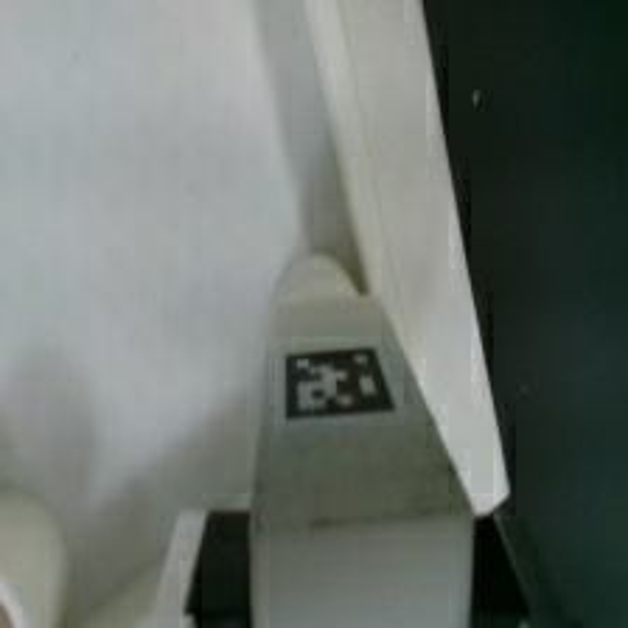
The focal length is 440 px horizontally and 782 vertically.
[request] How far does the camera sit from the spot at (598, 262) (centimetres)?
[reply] about 16.5cm
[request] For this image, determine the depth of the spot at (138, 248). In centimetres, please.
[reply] about 14.9cm
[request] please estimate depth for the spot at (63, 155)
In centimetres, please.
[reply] about 14.3cm
